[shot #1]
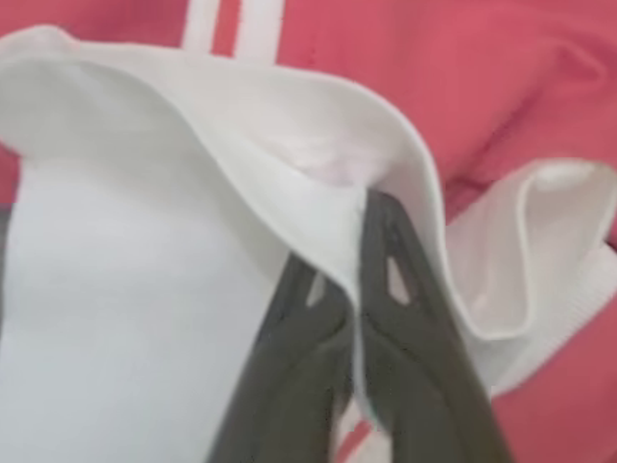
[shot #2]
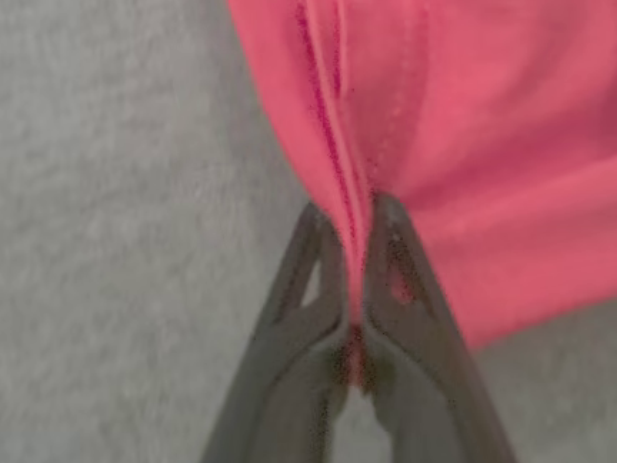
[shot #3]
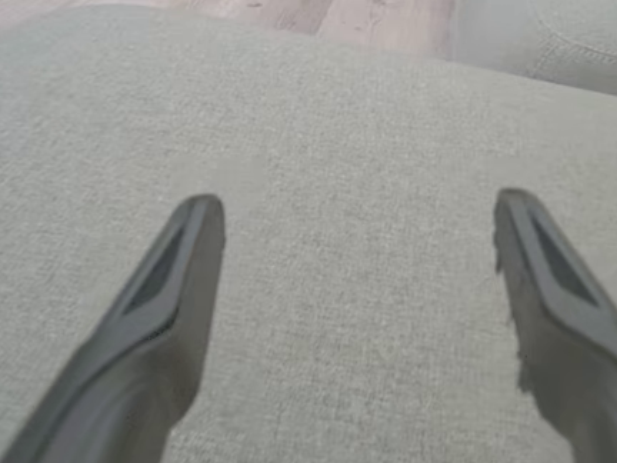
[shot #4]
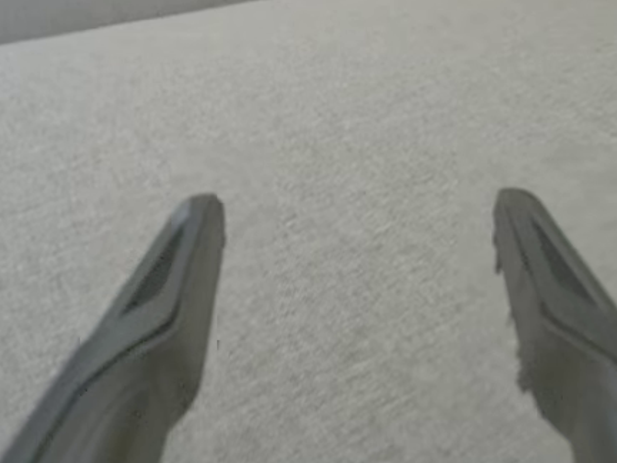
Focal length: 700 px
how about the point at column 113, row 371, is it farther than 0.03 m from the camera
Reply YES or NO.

YES

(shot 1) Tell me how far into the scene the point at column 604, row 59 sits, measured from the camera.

0.153 m

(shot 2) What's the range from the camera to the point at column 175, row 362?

0.122 m

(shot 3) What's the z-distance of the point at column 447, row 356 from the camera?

0.251 m

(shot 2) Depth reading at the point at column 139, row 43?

0.131 m

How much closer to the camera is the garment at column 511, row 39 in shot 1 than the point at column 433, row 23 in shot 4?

0.182 m

